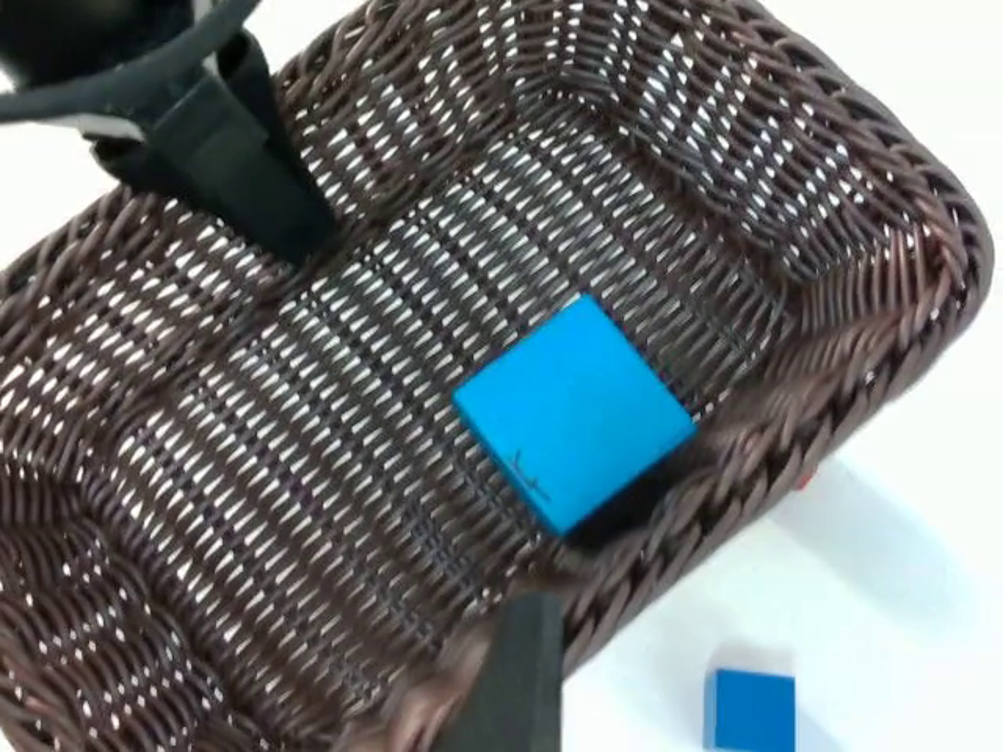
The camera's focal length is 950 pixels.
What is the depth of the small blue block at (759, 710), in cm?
33.1
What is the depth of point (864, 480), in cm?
41.0
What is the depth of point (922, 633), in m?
0.382
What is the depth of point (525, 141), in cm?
42.4
